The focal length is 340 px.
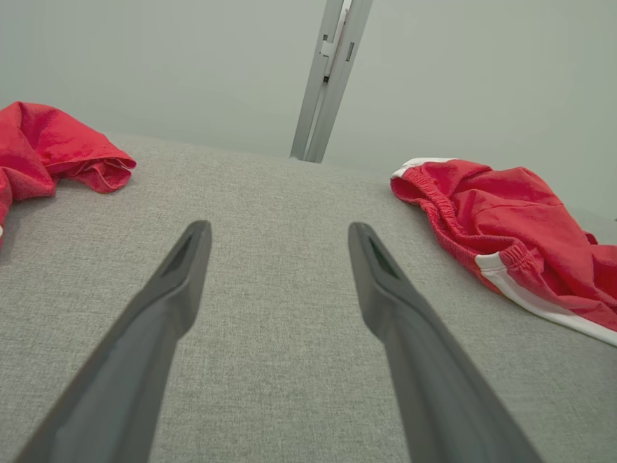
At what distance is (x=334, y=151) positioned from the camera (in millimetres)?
788

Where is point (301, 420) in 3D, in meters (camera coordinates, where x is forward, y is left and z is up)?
(0.189, 0.004, -0.102)

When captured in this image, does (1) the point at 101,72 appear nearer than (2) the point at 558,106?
Yes

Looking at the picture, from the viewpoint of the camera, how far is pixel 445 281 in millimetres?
313

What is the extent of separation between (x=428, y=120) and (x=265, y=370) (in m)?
0.725

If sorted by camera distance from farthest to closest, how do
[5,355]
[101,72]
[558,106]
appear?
[558,106], [101,72], [5,355]

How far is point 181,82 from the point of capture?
64.7cm

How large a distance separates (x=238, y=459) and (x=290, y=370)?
0.180 feet

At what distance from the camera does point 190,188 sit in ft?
1.073

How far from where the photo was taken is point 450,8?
65.0cm

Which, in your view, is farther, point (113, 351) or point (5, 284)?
point (5, 284)

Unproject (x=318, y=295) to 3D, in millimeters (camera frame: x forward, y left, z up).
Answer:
(258, -7, -47)

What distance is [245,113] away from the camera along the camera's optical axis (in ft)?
2.325

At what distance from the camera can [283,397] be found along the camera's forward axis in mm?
195

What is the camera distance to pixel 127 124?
673 mm

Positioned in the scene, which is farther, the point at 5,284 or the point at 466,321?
the point at 466,321

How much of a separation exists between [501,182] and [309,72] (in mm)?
448

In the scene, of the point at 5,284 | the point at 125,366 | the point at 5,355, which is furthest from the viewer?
the point at 5,284

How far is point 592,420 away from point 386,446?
0.157 m

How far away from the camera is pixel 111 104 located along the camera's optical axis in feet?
2.115

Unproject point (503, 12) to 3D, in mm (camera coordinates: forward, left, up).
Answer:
(672, -379, 425)

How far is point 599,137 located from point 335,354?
1.010 m

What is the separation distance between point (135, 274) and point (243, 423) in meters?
0.120
